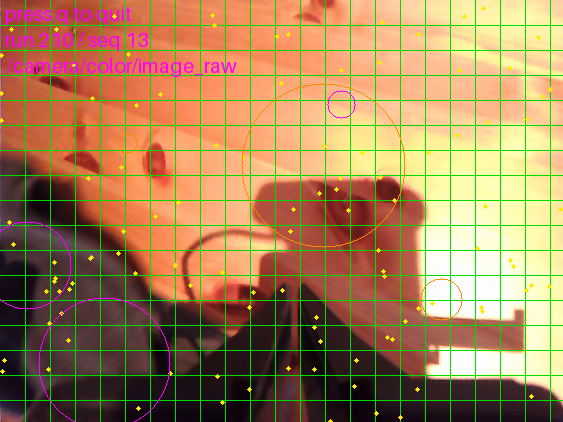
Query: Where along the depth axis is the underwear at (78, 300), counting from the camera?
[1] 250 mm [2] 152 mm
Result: [1] 250 mm
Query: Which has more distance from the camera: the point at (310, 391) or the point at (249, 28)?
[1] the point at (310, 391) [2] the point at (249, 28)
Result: [2] the point at (249, 28)
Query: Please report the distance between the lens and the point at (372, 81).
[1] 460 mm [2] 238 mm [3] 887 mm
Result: [2] 238 mm
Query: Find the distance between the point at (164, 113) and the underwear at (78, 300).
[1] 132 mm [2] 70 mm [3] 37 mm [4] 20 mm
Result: [1] 132 mm
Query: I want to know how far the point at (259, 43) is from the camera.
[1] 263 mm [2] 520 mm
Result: [1] 263 mm
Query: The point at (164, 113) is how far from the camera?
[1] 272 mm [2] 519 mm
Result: [1] 272 mm
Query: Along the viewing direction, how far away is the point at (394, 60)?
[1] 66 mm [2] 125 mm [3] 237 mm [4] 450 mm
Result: [3] 237 mm
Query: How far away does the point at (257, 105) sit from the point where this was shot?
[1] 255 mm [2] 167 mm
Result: [1] 255 mm
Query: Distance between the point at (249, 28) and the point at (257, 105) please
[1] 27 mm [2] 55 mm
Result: [2] 55 mm
